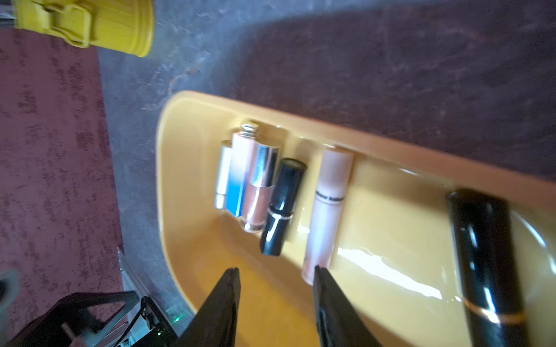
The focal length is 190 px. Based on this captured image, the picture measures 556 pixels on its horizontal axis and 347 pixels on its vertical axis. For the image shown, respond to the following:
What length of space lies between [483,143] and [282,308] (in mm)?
173

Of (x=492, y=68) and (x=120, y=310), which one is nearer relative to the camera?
(x=492, y=68)

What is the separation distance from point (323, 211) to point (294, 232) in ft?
0.165

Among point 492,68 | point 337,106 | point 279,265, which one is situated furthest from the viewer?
point 279,265

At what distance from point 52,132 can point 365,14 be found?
0.633 m

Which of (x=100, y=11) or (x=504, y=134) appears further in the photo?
(x=100, y=11)

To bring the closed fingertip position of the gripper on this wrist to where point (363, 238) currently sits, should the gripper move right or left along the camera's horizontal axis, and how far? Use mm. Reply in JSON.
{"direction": "right", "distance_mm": 59}

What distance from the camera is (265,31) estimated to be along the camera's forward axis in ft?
0.511

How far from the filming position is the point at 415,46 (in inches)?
4.02

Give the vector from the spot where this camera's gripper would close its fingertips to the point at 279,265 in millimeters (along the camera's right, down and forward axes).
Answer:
(5, 33, 88)

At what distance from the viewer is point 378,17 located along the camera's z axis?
11.0 centimetres

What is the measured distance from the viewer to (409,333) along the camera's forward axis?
0.123m

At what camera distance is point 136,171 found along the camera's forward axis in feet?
1.267

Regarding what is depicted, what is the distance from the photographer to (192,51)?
0.711ft

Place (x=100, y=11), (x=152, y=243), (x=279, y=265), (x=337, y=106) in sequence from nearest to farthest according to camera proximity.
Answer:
(x=337, y=106), (x=279, y=265), (x=100, y=11), (x=152, y=243)

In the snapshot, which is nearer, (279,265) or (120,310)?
(279,265)

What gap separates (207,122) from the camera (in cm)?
16.0

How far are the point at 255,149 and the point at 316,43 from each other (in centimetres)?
8.1

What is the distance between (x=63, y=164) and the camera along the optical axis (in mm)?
458

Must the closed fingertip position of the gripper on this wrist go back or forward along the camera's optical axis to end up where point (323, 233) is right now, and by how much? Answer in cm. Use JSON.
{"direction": "forward", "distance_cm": 3.3}

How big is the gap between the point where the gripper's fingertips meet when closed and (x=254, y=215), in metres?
0.073

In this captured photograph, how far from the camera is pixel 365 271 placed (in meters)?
0.134

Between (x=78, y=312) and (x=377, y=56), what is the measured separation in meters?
0.391

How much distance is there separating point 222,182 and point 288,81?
10.3 cm

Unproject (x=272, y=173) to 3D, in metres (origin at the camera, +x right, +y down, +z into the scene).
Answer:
(-0.001, 0.003, 0.152)

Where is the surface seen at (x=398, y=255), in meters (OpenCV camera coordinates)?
(0.076, 0.049, 0.119)

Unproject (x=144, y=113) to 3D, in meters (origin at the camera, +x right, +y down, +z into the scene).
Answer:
(-0.213, -0.086, 0.321)
